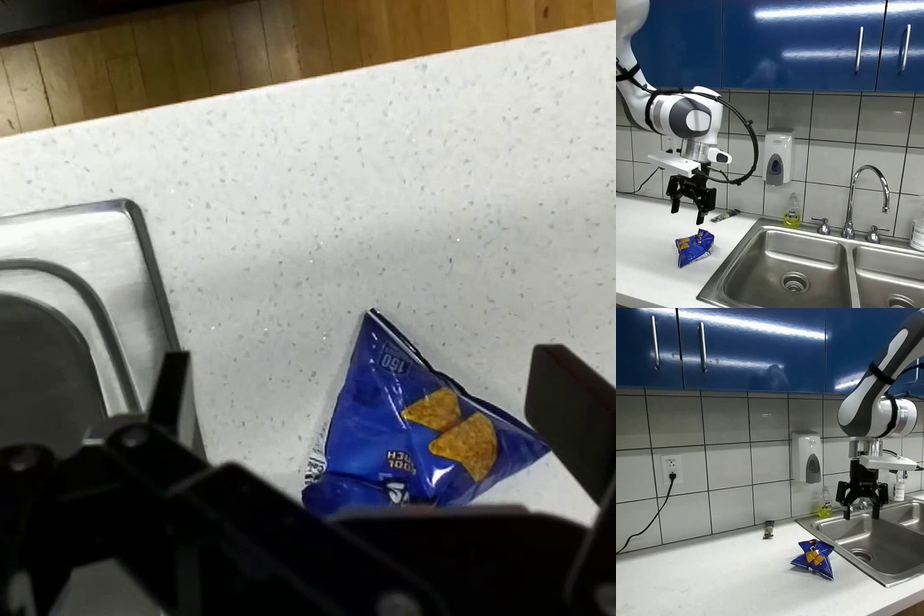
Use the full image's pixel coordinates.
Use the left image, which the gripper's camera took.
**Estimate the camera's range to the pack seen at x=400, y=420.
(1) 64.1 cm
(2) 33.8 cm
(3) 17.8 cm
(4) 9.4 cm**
(2) 33.8 cm

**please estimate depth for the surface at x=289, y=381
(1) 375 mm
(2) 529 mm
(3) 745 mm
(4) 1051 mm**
(1) 375 mm

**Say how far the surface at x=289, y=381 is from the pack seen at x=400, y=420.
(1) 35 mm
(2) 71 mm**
(2) 71 mm

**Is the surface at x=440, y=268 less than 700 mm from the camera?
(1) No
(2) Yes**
(2) Yes

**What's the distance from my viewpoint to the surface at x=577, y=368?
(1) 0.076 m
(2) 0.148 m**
(2) 0.148 m

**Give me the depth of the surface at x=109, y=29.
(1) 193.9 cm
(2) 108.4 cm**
(2) 108.4 cm

